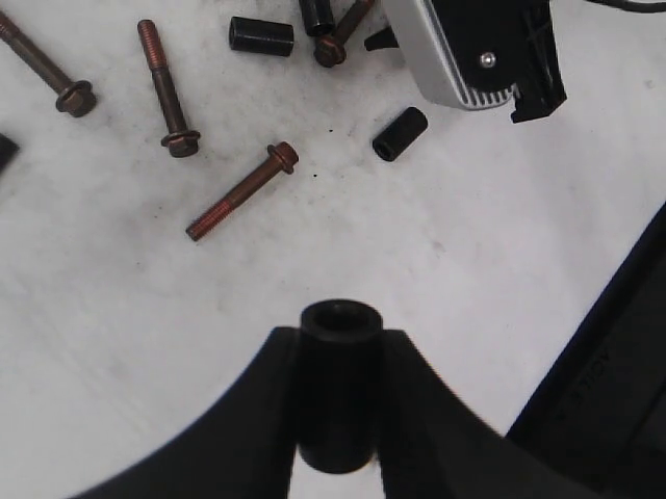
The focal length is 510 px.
Estimate, in the real 3D scene, the distance from pixel 3,448 to the black sleeve @ 340,387. [metres] Digits only.
0.219

camera to the black sleeve @ 340,387 longer than camera to pixel 34,483? Answer yes or no.
No.

camera distance: pixel 436,185 less than pixel 3,448? Answer yes or no.
No.

What's the camera depth reading for pixel 486,132? [metres] Digits only.
0.350

Can you tell how far pixel 318,464 is from the camera? [metres] Digits only.
0.111

is the camera less than 0.59 metres away from pixel 156,329
Answer yes or no.
Yes.

What's the z-distance of pixel 136,259 from the camera? [metres] Digits only.
0.267

